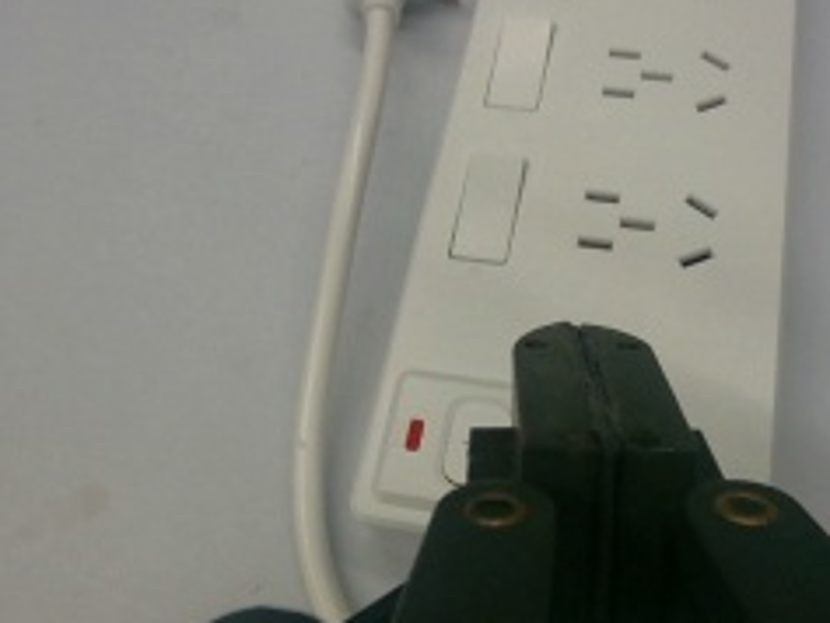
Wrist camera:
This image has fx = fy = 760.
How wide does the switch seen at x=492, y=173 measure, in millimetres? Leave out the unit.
13
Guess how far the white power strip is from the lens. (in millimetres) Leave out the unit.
177
